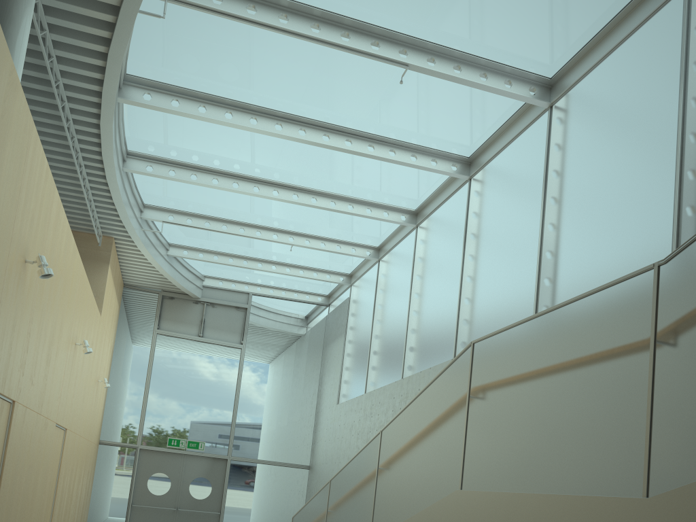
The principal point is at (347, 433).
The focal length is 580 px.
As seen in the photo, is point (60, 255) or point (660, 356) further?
point (60, 255)

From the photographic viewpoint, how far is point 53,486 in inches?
305

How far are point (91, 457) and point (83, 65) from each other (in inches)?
293

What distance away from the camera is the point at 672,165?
14.8 feet

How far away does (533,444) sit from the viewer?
3129mm

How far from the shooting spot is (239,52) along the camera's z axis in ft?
19.5

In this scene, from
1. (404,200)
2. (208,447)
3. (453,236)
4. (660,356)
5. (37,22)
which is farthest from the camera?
(208,447)

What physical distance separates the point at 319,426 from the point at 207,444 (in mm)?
2585

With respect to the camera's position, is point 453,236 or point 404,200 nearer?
point 453,236

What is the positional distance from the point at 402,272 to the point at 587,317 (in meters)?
7.32

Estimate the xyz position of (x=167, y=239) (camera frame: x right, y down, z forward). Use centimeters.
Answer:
(-352, -379, 1126)

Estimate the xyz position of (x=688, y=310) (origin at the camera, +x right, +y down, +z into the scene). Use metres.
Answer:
(1.35, -0.49, 2.29)

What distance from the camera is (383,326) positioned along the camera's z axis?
1034 cm

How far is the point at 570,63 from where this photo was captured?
231 inches

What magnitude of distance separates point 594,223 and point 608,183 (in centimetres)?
35

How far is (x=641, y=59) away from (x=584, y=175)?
97cm

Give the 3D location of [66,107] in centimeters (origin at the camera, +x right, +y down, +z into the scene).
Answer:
(-303, -352, 623)

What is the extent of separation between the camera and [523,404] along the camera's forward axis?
3.26 meters

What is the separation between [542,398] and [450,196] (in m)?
6.20

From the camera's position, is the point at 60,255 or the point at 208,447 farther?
the point at 208,447

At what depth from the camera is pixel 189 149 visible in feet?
25.9

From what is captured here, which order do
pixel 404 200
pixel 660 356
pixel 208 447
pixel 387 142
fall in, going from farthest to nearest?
1. pixel 208 447
2. pixel 404 200
3. pixel 387 142
4. pixel 660 356

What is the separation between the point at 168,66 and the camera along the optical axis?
6.23 m
